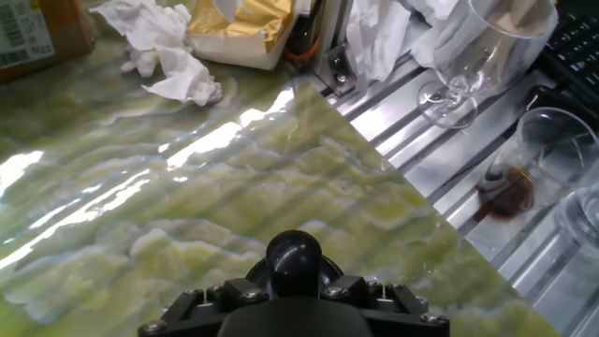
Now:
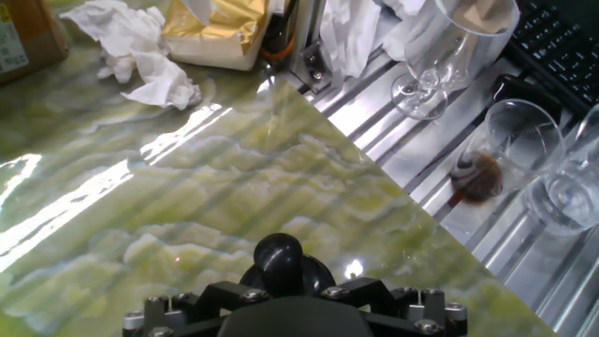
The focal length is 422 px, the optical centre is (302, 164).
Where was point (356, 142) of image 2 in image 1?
[378, 148]
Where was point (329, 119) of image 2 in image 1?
[351, 123]
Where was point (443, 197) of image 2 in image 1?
[468, 210]
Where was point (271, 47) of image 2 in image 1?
[296, 48]
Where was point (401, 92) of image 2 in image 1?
[429, 100]
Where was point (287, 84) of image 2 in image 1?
[310, 86]
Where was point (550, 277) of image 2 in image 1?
[584, 303]
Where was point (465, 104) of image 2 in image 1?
[495, 116]
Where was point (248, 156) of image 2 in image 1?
[265, 156]
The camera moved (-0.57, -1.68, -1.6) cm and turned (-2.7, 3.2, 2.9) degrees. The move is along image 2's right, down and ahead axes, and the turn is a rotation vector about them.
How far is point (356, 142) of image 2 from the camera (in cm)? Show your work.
Match in image 1: (378, 148)
Lens distortion: small
Without the rotation = (378, 148) rotated by (2.7, -3.2, -2.9) degrees = (353, 125)
Parallax in y = 125 - 142 = -17 px
Pixels from centre = 125 - 164 = -39 px
Depth = (focal length × move down - pixels from centre × move ahead) / parallax = (422 × (-1.68) - (-39) × (-1.6)) / (-17) = (-708.96 - 62.4) / (-17) = -771.36 / (-17) = 45.4 cm
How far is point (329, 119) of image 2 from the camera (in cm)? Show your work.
Match in image 1: (351, 123)
Lens distortion: small
Without the rotation = (351, 123) rotated by (2.7, -3.2, -2.9) degrees = (325, 101)
Parallax in y = 101 - 119 = -18 px
Pixels from centre = 101 - 164 = -63 px
Depth = (focal length × move down - pixels from centre × move ahead) / parallax = (422 × (-1.68) - (-63) × (-1.6)) / (-18) = (-708.96 - 100.8) / (-18) = -809.76 / (-18) = 45.0 cm
